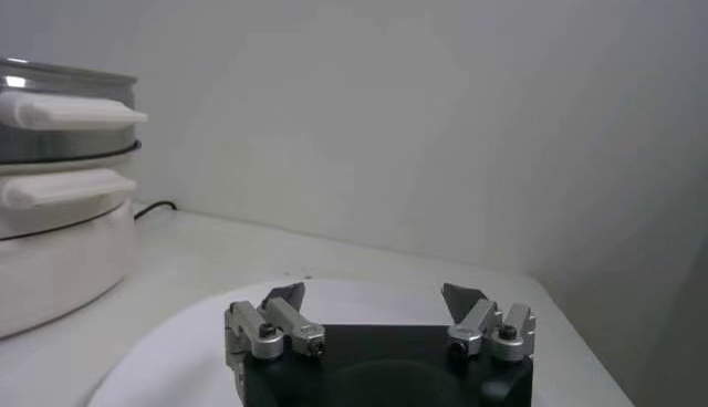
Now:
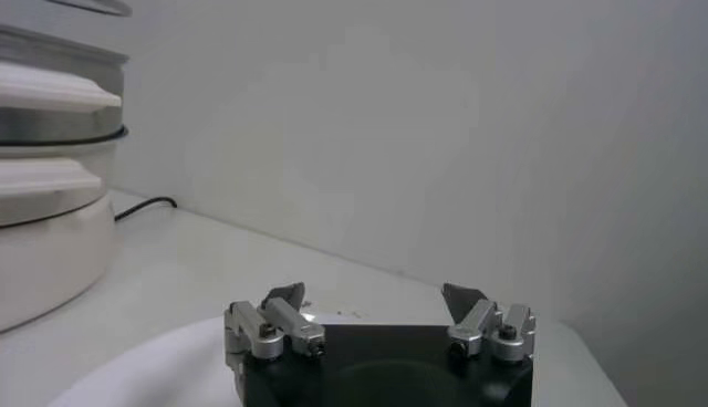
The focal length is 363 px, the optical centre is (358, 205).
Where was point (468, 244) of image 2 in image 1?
[441, 217]
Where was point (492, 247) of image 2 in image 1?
[462, 217]
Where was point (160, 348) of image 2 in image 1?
[197, 315]
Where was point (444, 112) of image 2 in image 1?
[410, 103]
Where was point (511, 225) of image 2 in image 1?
[476, 196]
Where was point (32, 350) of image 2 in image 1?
[89, 329]
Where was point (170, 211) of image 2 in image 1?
[171, 214]
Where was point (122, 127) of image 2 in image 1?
[135, 141]
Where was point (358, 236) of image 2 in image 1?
[346, 219]
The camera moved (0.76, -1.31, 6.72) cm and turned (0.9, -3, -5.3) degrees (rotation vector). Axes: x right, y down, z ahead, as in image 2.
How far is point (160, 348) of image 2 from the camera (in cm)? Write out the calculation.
In image 1: (197, 315)
Lens distortion: small
With the camera's turn undone = (197, 315) rotated by (-0.9, 3, 5.3) degrees = (209, 304)
Disparity in x = 209 - 160 = 49 px
Pixels from centre = 209 - 358 = -149 px
Depth = (focal length * move right - pixels from centre * move ahead) / disparity = (363 * 0.76 - (-149) * 6.72) / 49 = (275.88 - (-1001.28)) / 49 = 1277.16 / 49 = 26.1 cm
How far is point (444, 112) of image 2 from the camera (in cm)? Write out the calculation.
In image 1: (410, 103)
Lens distortion: small
With the camera's turn undone = (410, 103) rotated by (-0.9, 3, 5.3) degrees = (438, 114)
Disparity in x = 438 - 444 = -6 px, too small to triangulate
Depth ≈ 47.0 cm
